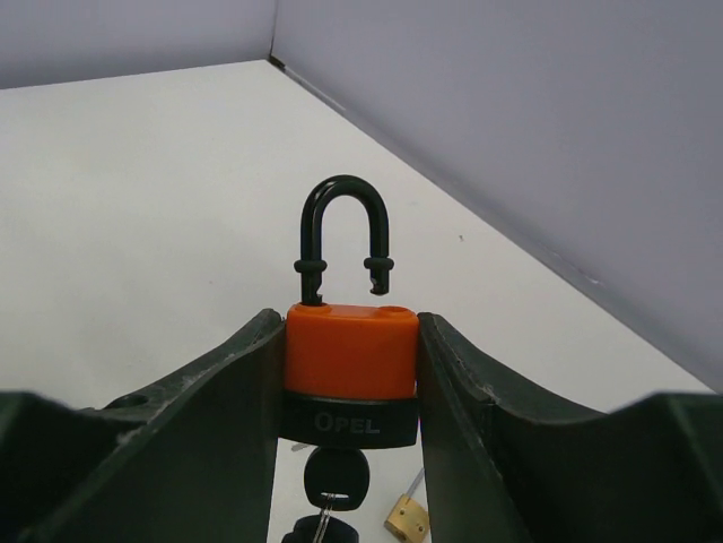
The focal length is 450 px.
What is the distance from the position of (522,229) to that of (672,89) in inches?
9.95

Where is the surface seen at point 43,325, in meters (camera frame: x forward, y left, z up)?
(0.368, 0.264, -0.048)

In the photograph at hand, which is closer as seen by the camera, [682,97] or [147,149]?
[682,97]

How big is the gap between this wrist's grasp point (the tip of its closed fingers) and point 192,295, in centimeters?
32.2

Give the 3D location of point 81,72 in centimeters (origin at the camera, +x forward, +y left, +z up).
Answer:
(65.2, 41.1, 28.9)

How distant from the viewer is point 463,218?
65.5 cm

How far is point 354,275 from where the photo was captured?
20.12 inches

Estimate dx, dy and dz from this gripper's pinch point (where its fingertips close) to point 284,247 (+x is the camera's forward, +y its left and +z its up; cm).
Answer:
(36.1, 8.3, 4.3)

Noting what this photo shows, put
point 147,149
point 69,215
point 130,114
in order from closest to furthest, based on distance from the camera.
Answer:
point 69,215, point 147,149, point 130,114

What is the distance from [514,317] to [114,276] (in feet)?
1.448

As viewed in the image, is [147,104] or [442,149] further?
[442,149]

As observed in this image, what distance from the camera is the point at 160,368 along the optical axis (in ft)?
1.217

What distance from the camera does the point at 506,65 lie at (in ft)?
1.970

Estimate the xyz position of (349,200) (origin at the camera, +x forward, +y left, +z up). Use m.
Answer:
(0.607, 0.012, 0.092)

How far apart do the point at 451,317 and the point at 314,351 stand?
1.291ft

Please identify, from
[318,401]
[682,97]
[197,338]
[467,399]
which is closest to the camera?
[467,399]

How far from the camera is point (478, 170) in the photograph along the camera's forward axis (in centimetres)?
69.1

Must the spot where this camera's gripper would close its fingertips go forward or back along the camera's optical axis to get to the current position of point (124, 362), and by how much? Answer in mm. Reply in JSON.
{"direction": "forward", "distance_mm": 216}

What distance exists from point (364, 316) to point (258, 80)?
751 millimetres

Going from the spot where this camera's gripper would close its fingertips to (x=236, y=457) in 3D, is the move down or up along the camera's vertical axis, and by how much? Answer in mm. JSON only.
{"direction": "down", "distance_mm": 17}

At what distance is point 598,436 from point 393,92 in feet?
2.489

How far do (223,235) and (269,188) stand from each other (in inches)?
4.43

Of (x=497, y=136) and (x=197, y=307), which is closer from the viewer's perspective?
(x=197, y=307)

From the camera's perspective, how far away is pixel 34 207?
450 millimetres

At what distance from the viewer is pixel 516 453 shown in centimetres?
5.5

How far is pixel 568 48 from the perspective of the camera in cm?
54.5

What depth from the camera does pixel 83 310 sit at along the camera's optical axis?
0.387 m
